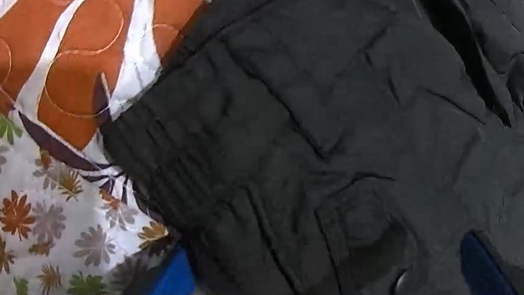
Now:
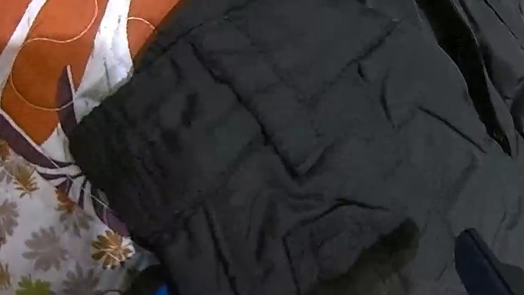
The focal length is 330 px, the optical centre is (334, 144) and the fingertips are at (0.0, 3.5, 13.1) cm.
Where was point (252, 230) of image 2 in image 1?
[287, 207]
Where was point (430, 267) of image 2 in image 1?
[443, 237]
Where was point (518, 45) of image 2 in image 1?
[510, 23]
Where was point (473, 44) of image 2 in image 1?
[466, 26]
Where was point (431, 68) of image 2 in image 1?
[424, 51]
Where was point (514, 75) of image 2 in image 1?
[507, 52]
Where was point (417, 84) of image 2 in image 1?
[419, 68]
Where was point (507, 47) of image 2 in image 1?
[499, 25]
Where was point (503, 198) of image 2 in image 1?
[506, 169]
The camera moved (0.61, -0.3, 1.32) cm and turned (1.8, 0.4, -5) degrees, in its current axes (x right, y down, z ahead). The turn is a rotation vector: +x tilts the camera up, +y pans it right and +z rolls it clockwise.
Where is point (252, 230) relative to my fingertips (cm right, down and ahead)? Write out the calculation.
Same point in image 1: (287, 207)
Lens distortion: small
Corrected for the turn = (287, 207) rotated by (-1.8, -0.4, 5) degrees = (279, 213)
Disparity in x = 279 - 252 = 27 px
Pixels from centre = 279 - 334 = -55 px
Depth = (focal length · move right - pixels from centre · move ahead) / disparity = (330 · 0.61 - (-55) · 1.32) / 27 = (201.3 - (-72.6)) / 27 = 273.9 / 27 = 10.1 cm
Right of the camera = (x - centre x) · depth / focal length = (252 - 334) · 10.1 / 330 = -2.5 cm
Down from the camera = (y - centre y) · depth / focal length = (230 - 144) · 10.1 / 330 = 2.6 cm
From the fingertips = (right, down, depth) - fingertips = (-2.5, 2.6, 10.1) - (0.0, 3.5, 13.1) = (-2.5, -0.9, -3.0) cm
Between the fingers? maybe
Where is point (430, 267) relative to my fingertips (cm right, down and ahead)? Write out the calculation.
Same point in image 1: (443, 237)
Lens distortion: too large to triangulate
Depth ≈ 14.0 cm
Right of the camera ≈ 4.4 cm
Down from the camera ≈ 5.7 cm
From the fingertips = (right, down, depth) - fingertips = (4.4, 5.7, 14.0) - (0.0, 3.5, 13.1) = (4.4, 2.2, 0.9) cm
Between the fingers? no
